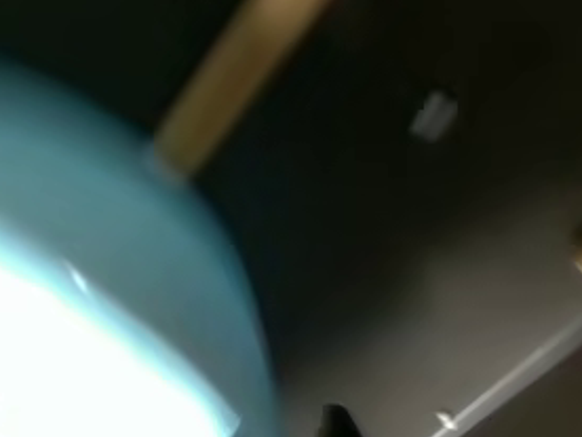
If you measured straight from the surface at (361, 117) to the surface at (294, 300) with a ruler, what would you get?
Answer:
It's about 3 cm.
Measure the surface at (136, 87) to the surface at (452, 9), straight line.
Answer:
Around 4 cm.
Using depth, how far is the surface at (521, 237) from the surface at (195, 393)?
Answer:
They're about 6 cm apart.
Okay, how far behind the surface at (361, 117) does the surface at (195, 393) sit?
Answer:
I'd say 3 cm.
camera to the surface at (357, 66) distance pls
Answer:
The surface at (357, 66) sits about 9 cm away.
For my depth test, please say which of the surface at (136, 87) and the surface at (294, 300) is the farther object.
Answer:
My answer is the surface at (294, 300).
Check: the surface at (452, 9) nearer than 6 cm to camera?
Answer:
No
Give the depth of the surface at (521, 237) relative to the camera.
Answer:
Its depth is about 11 cm.
